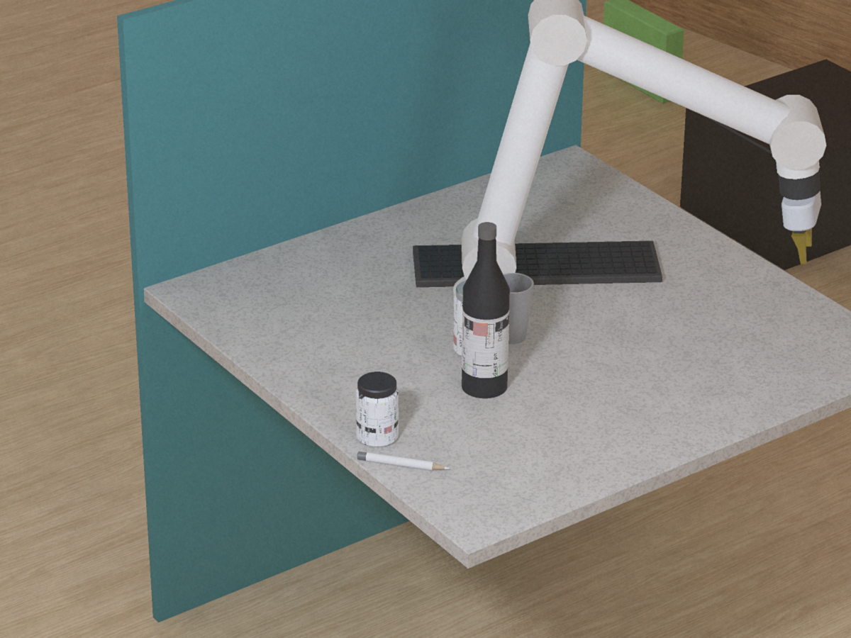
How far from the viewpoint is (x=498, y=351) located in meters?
4.311

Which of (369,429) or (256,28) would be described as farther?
(256,28)

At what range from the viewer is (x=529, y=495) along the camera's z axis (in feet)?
13.487

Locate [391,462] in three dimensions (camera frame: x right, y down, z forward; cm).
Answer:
(-5.4, 22.6, 417.6)

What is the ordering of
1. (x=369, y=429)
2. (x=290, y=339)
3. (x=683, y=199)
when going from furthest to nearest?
1. (x=683, y=199)
2. (x=290, y=339)
3. (x=369, y=429)

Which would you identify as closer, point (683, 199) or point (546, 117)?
point (546, 117)

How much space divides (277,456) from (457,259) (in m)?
0.585

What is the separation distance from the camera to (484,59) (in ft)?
16.062

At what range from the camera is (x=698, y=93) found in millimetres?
4371

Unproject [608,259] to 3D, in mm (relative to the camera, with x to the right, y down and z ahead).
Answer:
(325, -105, 4713)

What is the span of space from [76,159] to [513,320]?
8.017 ft

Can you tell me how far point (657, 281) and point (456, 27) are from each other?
600mm

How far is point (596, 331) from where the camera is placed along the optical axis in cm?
453.5

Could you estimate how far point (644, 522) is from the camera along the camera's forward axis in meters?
5.312

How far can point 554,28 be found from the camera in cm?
428.6

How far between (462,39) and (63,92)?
93.02 inches

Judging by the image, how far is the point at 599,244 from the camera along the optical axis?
187.46 inches

